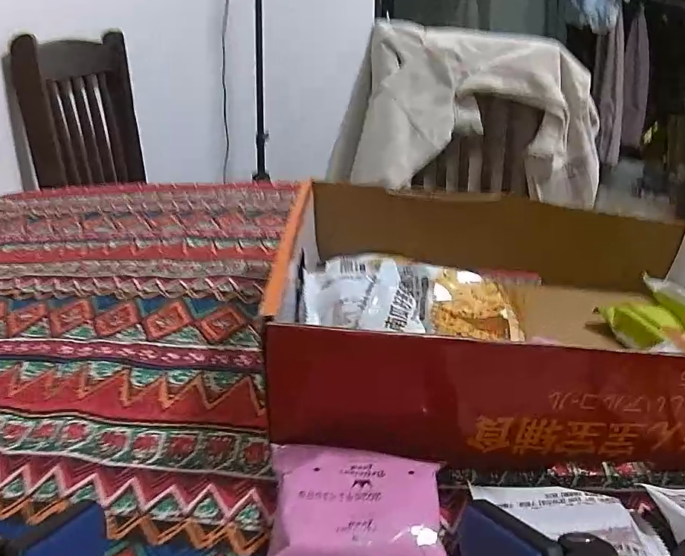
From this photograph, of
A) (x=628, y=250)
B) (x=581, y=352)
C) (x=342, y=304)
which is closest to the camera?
(x=581, y=352)

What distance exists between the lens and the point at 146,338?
0.33m

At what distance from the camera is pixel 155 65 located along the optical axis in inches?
49.05

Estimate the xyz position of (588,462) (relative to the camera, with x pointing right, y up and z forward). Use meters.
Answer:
(0.118, -0.082, 0.234)

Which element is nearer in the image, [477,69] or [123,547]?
[123,547]

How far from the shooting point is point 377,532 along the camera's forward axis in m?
0.18

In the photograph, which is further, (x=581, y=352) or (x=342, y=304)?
(x=342, y=304)

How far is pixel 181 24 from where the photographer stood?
54.26 inches

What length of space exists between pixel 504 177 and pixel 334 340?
1096 millimetres

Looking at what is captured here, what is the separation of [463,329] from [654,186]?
156.69 inches

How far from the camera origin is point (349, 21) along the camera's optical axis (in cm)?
174.1

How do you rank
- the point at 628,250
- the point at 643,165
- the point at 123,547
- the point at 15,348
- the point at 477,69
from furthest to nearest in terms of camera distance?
the point at 643,165, the point at 477,69, the point at 628,250, the point at 15,348, the point at 123,547

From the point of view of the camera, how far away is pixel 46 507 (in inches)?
7.68

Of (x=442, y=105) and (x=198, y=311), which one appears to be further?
(x=442, y=105)

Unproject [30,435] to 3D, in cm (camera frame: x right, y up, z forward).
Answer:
(-15.3, -7.4, 23.5)

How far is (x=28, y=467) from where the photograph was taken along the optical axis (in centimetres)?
21.5

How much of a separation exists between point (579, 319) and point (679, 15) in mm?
3770

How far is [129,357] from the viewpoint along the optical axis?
0.30m

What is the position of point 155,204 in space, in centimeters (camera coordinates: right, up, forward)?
(-20.4, 8.5, 58.8)

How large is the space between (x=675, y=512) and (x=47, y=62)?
0.93 meters

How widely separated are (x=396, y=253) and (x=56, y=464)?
0.29 meters

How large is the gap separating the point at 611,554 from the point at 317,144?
184.8 centimetres

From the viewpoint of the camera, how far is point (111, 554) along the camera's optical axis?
0.18 m
